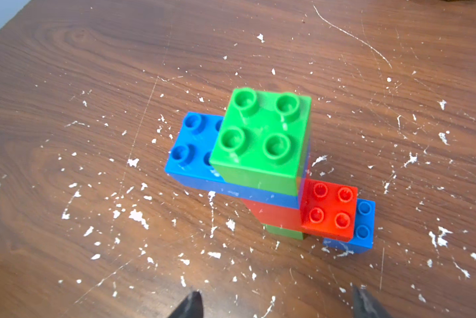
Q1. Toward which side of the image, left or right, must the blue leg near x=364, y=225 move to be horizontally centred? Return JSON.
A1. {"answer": "left"}

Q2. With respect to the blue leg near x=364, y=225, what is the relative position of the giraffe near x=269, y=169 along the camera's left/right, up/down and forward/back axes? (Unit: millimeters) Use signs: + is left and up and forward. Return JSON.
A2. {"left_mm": 64, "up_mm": 33, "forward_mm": -78}

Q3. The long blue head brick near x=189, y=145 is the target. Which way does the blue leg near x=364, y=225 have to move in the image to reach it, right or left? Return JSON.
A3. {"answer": "left"}

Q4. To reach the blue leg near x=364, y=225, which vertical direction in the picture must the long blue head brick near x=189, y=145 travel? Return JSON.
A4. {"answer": "down"}

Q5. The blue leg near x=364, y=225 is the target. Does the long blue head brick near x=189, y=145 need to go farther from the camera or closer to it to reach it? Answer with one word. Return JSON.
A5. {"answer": "farther"}

